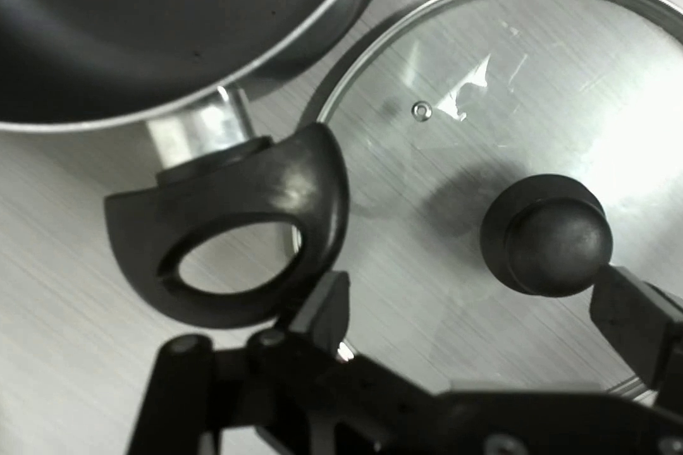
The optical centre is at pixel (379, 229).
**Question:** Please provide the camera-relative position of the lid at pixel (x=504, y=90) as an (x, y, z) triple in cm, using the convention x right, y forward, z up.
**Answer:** (6.7, 24.4, 7.3)

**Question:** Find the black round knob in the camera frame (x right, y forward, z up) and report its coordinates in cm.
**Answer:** (7.2, 19.8, -0.4)

